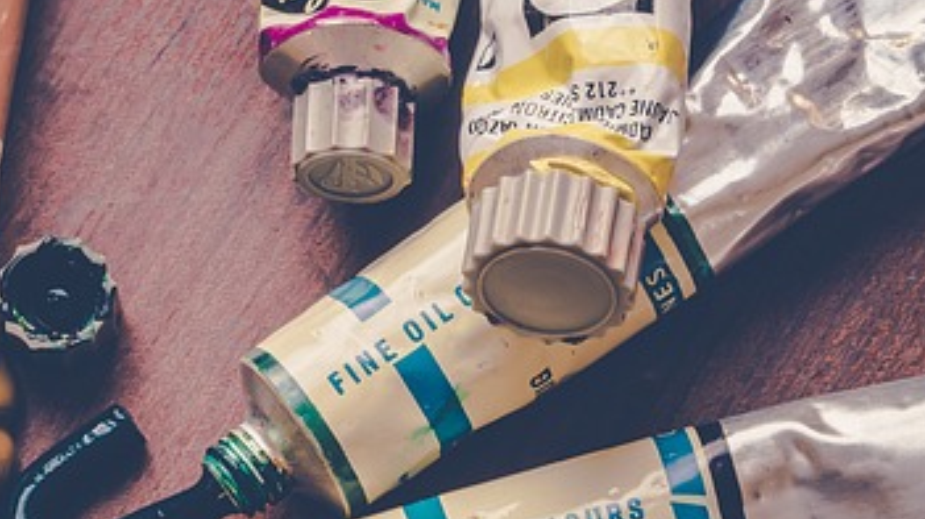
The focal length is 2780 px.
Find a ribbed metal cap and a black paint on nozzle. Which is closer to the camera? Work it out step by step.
Ribbed metal cap: at (552, 254), depth ≈ 27.2 cm
Black paint on nozzle: at (85, 483), depth ≈ 30.3 cm
Comparison: 27.2 < 30.3
Closer: ribbed metal cap
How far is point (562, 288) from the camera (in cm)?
27.5
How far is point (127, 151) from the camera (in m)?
0.312
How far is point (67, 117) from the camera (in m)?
0.313
